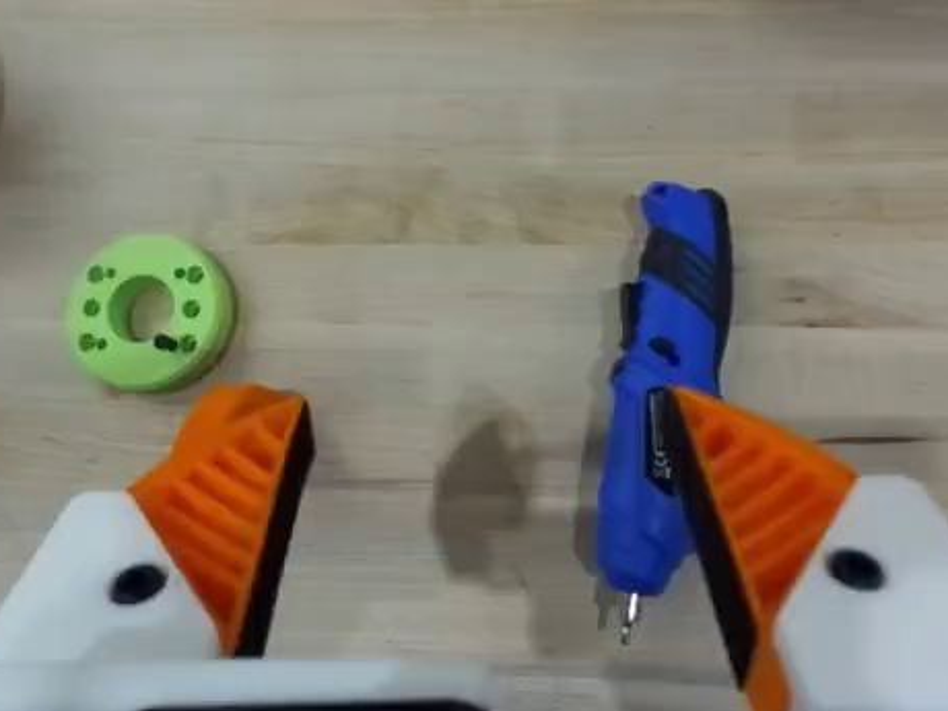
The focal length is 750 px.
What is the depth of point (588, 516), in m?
0.39
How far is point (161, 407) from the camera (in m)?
0.42
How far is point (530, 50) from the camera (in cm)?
43.6
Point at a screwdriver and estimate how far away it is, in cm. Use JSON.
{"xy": [679, 291], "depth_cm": 36.8}
